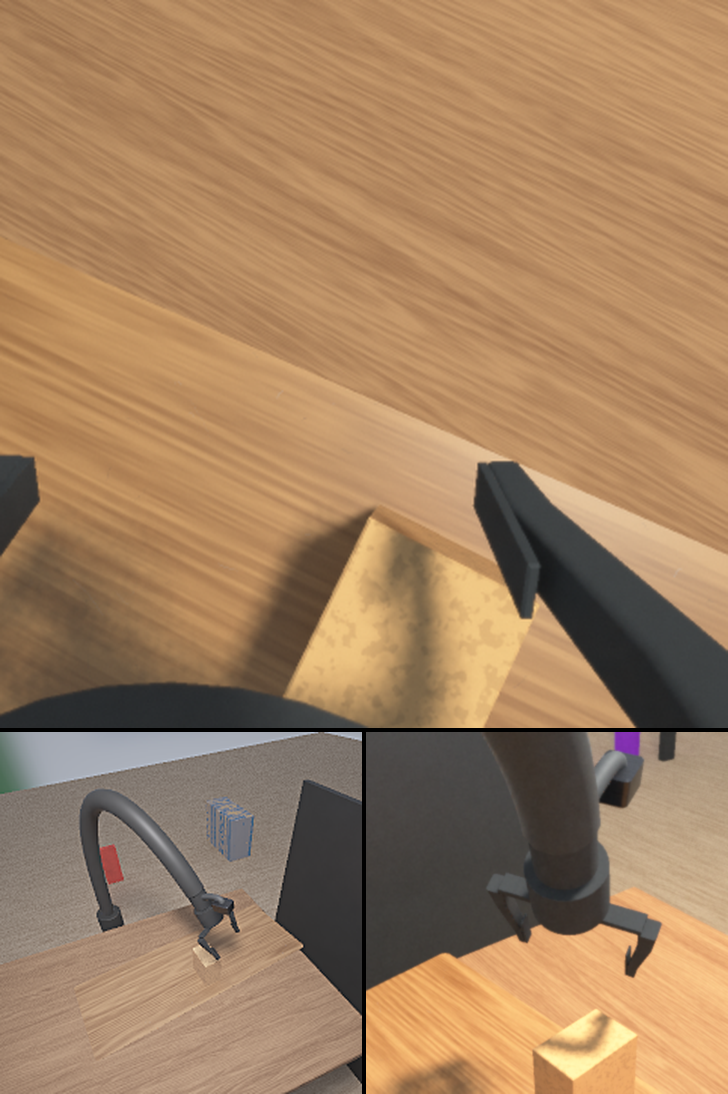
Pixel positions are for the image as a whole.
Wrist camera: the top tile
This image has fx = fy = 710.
Straight-line distance, pixel x=38, y=589 to the box at x=414, y=641: 7.0 inches.
Straight-line distance, pixel x=442, y=77 to pixel x=149, y=395: 7.2 inches.
Straight-line distance, pixel x=314, y=171 to pixel x=176, y=347: 3.7 inches.
Straight-line distance, pixel x=83, y=22 to pixel x=442, y=656: 12.2 inches.
